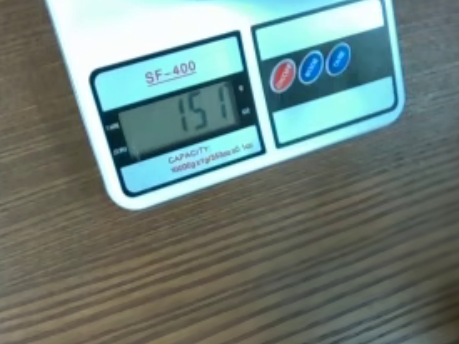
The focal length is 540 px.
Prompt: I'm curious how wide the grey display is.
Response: ~20 mm.

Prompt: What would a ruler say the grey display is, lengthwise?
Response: ~50 mm.

